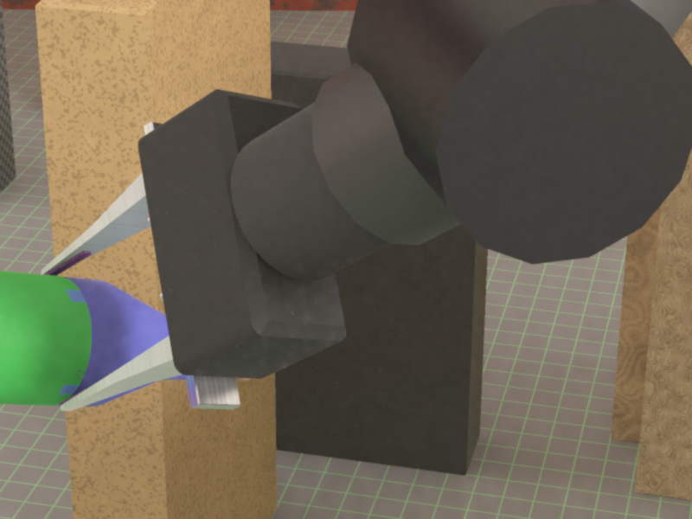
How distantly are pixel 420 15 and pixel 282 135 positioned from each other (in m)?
0.094

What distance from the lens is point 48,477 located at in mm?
2429

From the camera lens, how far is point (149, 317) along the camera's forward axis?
0.879 metres

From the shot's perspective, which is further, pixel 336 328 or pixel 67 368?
pixel 67 368

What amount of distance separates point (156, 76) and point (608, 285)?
53.47 inches

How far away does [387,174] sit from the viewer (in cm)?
67.5

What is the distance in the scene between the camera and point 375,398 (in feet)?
7.911

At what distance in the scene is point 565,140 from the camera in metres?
0.628

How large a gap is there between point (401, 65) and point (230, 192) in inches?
4.77

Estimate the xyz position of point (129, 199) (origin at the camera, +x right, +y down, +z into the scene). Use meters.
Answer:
(-0.094, -0.026, 0.811)

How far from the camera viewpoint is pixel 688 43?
6.946 feet

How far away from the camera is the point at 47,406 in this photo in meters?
2.584

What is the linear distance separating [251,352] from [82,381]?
5.11 inches

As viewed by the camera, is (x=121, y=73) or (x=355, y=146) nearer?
(x=355, y=146)

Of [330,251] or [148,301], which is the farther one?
[148,301]

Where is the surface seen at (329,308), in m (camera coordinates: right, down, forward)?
(-0.006, 0.020, 0.754)

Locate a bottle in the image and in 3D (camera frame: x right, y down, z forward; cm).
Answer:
(68, 336), at (-12.4, 3.5, 83.5)

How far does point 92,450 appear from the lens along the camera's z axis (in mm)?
1879
